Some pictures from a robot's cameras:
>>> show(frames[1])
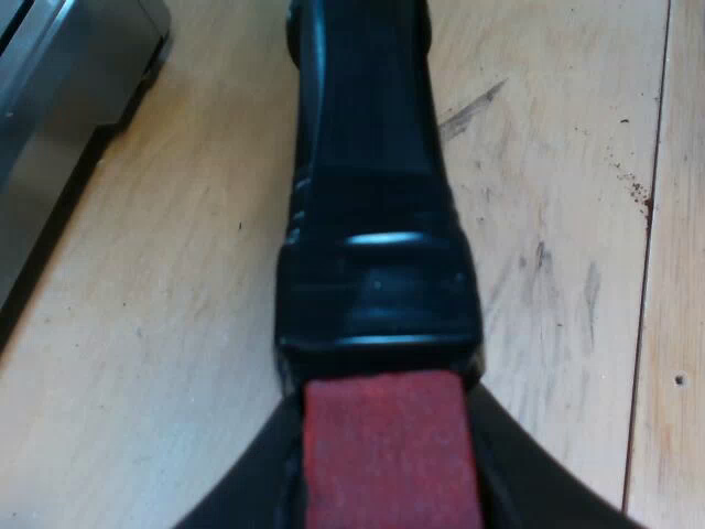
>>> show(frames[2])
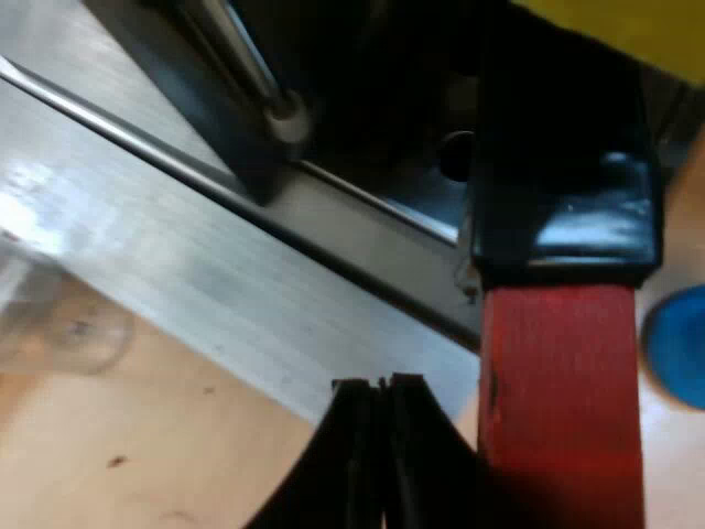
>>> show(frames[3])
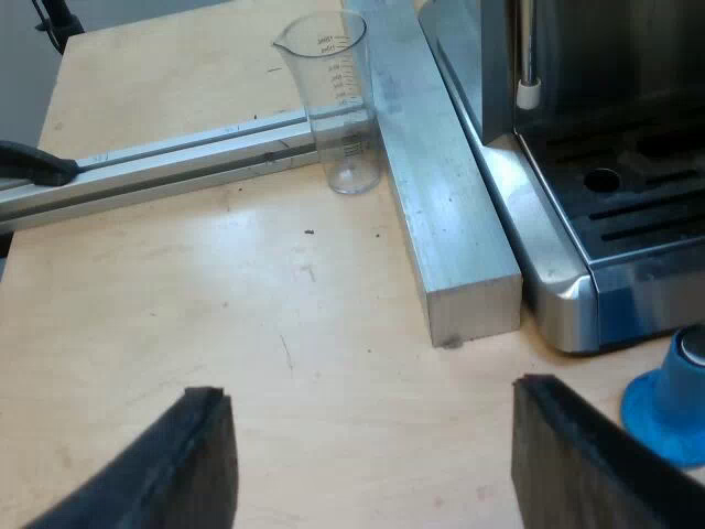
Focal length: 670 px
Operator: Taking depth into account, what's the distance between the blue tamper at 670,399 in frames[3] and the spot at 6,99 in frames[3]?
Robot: My estimate is 93.6 centimetres.
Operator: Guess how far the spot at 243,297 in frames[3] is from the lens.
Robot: Depth: 43.0 centimetres.
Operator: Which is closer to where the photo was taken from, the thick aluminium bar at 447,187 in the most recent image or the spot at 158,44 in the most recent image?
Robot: The thick aluminium bar at 447,187 in the most recent image is closer to the camera.
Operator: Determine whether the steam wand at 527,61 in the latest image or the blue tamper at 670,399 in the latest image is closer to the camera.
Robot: The blue tamper, I think.
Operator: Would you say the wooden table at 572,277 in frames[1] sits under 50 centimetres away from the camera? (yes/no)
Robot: Yes.
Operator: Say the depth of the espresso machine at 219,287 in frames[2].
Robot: Close to 24.4 centimetres.
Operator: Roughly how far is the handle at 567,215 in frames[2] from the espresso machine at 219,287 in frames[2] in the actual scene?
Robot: That's roughly 18.4 centimetres.
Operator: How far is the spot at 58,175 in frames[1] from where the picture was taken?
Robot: About 27.4 centimetres from the camera.
